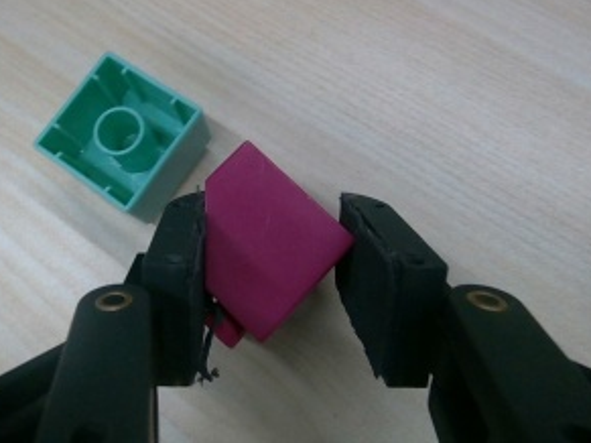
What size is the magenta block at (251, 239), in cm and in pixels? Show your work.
Physical size ≈ 2.8 cm
Edge pixels: (205, 197), (308, 292)
Size in pixels = √((308 - 205)² + (292 - 197)²) = 140 px
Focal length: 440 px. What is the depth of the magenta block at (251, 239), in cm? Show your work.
Depth = focal length · physical size / size in pixels = 440 · 2.8 / 140 = 8.8 cm
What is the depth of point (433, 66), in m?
0.133
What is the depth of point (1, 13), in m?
0.150
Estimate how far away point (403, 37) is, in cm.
13.6
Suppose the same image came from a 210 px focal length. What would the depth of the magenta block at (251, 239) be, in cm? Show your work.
Depth = focal length · physical size / size in pixels = 210 · 2.8 / 140 = 4.2 cm
